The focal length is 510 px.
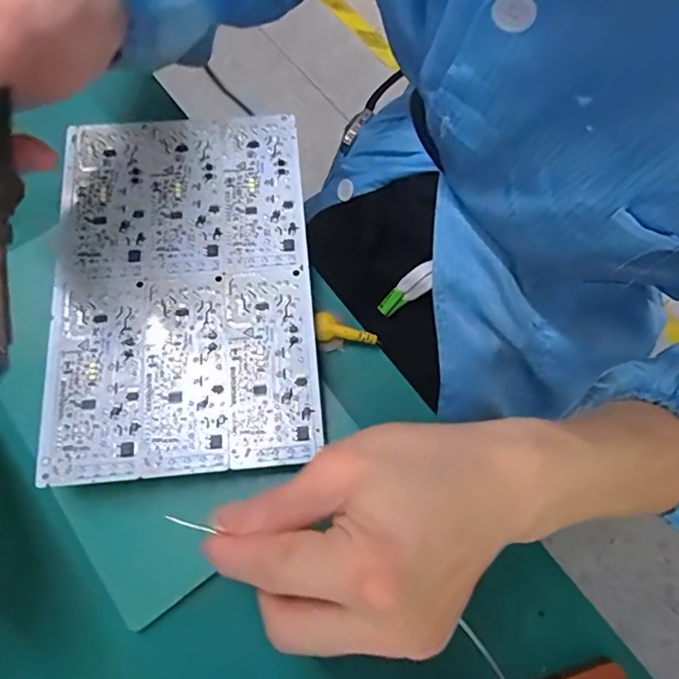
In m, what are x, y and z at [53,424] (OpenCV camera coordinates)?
(-0.140, 0.042, 0.249)

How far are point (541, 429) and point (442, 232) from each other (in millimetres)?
242

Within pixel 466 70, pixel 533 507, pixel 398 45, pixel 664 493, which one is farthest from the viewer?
pixel 398 45

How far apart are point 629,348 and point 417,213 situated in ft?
0.67

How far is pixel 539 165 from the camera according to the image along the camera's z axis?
0.31m

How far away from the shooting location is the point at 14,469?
27.8cm

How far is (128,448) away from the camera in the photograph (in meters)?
0.25

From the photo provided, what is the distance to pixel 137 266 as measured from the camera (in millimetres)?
279

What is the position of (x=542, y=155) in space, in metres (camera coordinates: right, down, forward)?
(0.121, -0.110, 0.307)

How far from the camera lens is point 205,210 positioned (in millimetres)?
292

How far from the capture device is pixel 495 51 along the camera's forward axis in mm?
262

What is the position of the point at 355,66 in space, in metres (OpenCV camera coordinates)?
(0.039, -0.677, 1.279)

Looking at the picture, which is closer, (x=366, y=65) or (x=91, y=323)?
(x=91, y=323)

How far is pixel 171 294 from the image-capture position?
0.901 ft

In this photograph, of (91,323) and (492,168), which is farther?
(492,168)

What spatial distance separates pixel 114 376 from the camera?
25.8cm

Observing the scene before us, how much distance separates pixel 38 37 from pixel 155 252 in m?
0.11

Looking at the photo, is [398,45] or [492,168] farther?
[398,45]

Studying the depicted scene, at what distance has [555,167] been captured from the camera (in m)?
0.30

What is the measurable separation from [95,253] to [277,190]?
10.7cm

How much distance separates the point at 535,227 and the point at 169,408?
241 mm

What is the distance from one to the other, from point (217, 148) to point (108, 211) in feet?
0.24

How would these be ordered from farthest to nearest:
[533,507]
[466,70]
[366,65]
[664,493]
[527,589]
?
[366,65], [466,70], [527,589], [664,493], [533,507]
